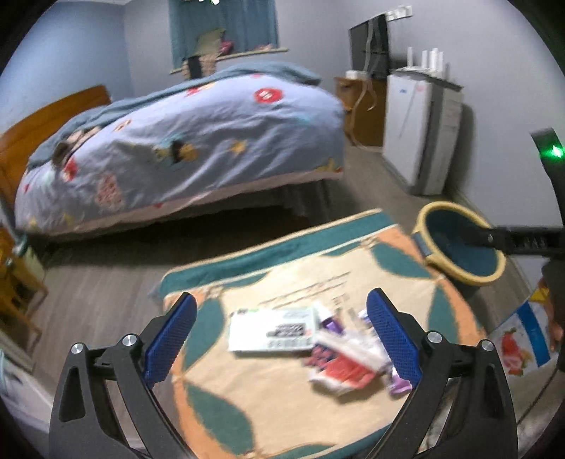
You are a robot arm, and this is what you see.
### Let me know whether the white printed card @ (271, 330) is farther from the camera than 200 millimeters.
Yes

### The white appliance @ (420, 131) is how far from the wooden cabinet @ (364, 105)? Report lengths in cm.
60.3 centimeters

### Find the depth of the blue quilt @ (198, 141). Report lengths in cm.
52.7 centimeters

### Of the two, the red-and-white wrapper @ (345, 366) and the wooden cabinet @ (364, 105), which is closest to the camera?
The red-and-white wrapper

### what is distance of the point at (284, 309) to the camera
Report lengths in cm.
31.8 centimeters

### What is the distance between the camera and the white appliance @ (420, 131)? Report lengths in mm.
723 millimeters

